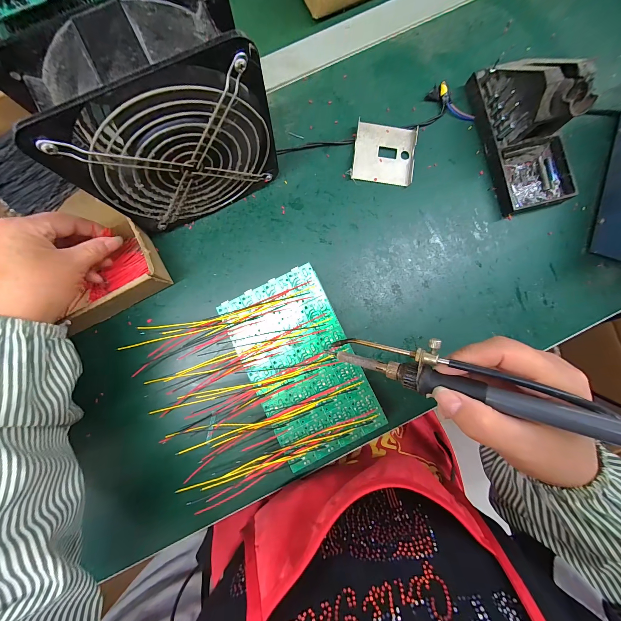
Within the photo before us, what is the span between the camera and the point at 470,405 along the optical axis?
0.519ft

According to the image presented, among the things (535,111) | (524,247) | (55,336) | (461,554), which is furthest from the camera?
(524,247)

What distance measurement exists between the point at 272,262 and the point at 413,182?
0.611 ft

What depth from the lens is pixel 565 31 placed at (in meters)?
0.33

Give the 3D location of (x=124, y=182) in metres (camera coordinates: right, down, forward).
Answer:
(-0.143, -0.098, 0.201)

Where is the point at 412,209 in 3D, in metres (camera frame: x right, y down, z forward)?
(0.117, -0.116, 0.302)

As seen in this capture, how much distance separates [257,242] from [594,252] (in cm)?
38.6

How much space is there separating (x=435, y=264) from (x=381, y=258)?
62mm

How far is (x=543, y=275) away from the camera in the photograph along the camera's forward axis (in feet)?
0.99

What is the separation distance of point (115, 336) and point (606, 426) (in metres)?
0.40

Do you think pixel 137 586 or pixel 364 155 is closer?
pixel 364 155

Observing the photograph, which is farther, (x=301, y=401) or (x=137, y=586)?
(x=137, y=586)

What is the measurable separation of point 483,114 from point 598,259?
0.22m

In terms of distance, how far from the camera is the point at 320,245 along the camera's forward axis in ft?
0.97

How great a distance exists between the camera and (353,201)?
0.985ft

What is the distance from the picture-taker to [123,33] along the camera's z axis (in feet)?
0.48

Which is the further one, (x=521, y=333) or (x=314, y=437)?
(x=521, y=333)

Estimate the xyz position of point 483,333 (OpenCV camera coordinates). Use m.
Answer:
(0.195, 0.026, 0.296)

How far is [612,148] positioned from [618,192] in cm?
7.1

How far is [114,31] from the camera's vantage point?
0.15 meters

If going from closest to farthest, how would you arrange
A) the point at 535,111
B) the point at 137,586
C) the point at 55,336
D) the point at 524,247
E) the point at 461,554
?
the point at 461,554 → the point at 55,336 → the point at 535,111 → the point at 524,247 → the point at 137,586

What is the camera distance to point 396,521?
0.21m

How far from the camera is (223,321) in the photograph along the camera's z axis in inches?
10.24
